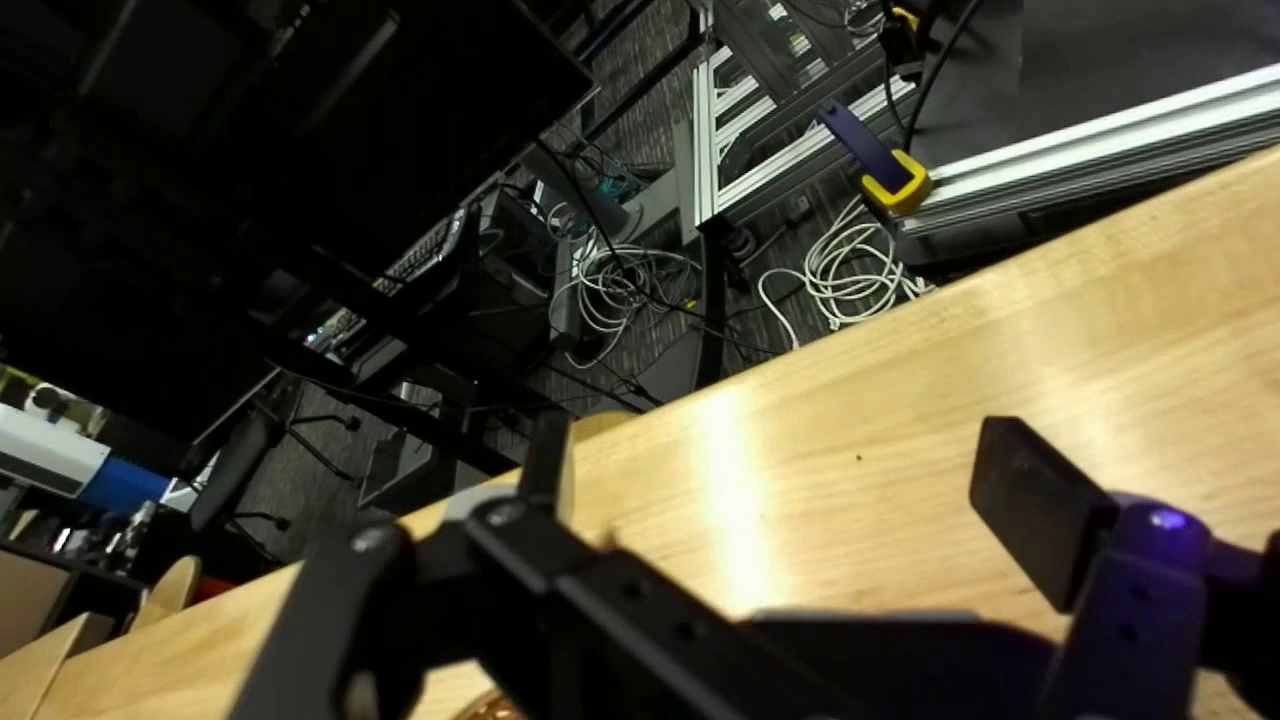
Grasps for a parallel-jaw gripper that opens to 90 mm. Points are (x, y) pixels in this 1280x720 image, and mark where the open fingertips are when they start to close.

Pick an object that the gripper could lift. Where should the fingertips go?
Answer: [[876, 253], [983, 130]]

